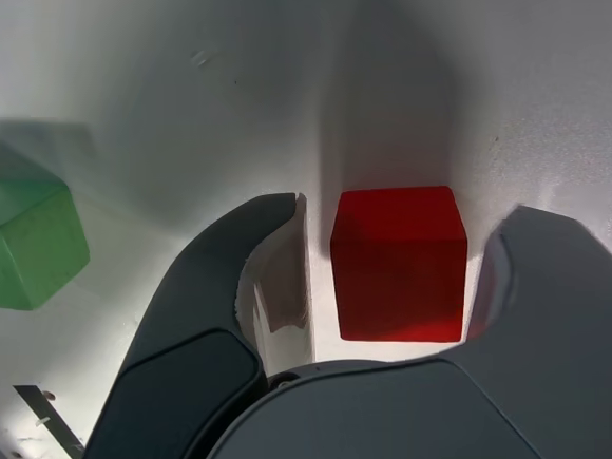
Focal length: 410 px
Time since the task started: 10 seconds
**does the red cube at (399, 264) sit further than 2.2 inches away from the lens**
Yes

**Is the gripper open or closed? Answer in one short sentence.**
The gripper is open, with its fingers spread apart.

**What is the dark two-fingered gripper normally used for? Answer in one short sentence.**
It is normally used for grasping and holding objects.

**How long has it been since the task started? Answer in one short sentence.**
It has been 10 seconds since the task started.

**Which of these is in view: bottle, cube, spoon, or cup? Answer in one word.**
Cube

